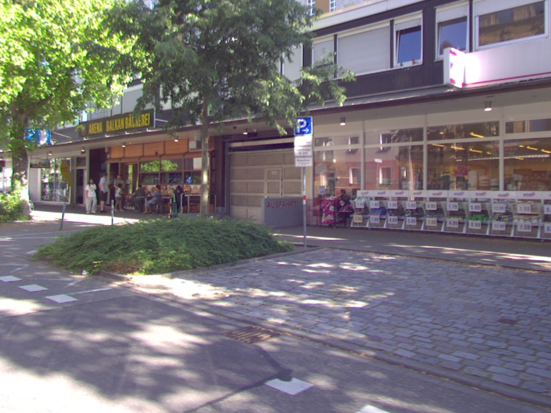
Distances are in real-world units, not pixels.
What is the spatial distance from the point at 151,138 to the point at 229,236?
1325 cm

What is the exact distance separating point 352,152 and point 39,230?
38.0 ft

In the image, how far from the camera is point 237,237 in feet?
30.7

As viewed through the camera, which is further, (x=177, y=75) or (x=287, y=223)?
(x=287, y=223)

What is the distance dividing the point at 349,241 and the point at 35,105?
45.0ft

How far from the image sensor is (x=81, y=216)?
22760mm

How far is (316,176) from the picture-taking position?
55.1ft

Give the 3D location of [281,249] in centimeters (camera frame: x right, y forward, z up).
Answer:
(15, 1025, -89)

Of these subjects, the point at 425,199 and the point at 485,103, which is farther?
the point at 425,199

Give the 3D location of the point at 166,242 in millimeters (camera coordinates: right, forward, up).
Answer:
(-1900, 8446, -608)

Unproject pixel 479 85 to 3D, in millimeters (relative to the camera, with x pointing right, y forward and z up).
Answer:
(4765, 10797, 2754)

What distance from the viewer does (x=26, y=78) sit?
16.3 meters

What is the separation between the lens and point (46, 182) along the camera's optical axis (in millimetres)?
33880

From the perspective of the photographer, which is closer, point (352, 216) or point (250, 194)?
point (352, 216)

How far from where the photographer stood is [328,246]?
10.9 m

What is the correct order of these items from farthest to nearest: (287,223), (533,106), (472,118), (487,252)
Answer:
1. (287,223)
2. (472,118)
3. (533,106)
4. (487,252)

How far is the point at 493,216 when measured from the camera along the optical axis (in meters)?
12.3

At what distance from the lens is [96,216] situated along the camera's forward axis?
72.0 feet

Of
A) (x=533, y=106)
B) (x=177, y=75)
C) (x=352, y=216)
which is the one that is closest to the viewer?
(x=177, y=75)

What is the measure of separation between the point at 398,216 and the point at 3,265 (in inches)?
405

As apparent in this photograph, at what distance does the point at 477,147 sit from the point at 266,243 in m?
18.8

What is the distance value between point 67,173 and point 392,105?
21.8 meters

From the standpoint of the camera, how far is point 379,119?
1494cm
